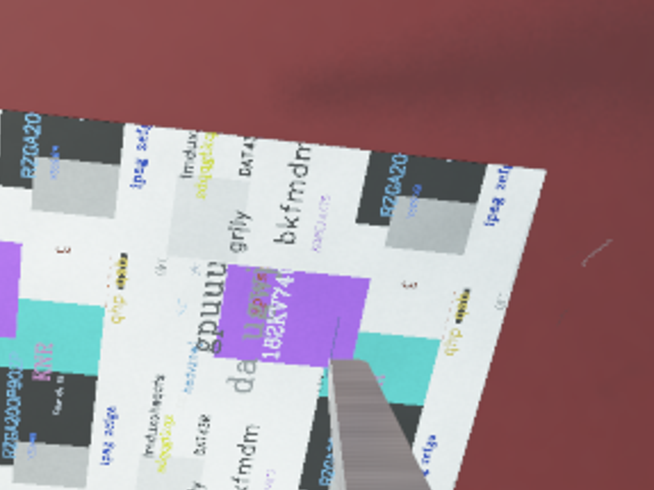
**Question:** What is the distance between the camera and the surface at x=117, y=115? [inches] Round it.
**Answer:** 7in

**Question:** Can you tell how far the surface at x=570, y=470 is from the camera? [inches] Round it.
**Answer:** 9in

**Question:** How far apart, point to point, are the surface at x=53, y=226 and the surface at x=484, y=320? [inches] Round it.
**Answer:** 3in

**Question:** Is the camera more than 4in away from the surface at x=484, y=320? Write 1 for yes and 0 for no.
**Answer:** 1

